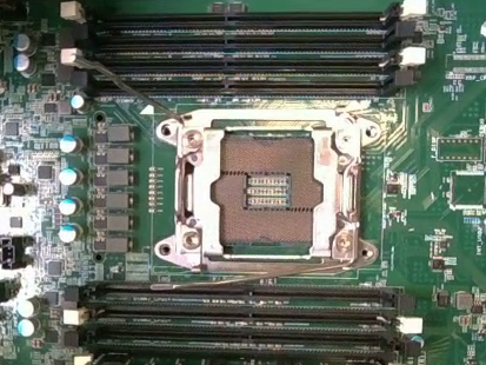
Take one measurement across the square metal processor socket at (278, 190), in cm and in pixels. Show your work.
Real size: about 8.3 cm
Opposite edges: (176, 190), (358, 191)
Size in pixels = sqrt((358 - 176)^2 + (191 - 190)^2) = 182 px
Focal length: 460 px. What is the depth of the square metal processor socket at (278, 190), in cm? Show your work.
Distance from the camera = focal length * real size / size in pixels = 460 * 8.3 / 182 = 21.0 cm
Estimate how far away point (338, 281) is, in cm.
21.5
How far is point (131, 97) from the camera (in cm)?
21.9
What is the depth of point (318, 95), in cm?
21.3
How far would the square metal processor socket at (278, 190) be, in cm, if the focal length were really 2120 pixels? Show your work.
Distance from the camera = focal length * real size / size in pixels = 2120 * 8.3 / 182 = 96.7 cm
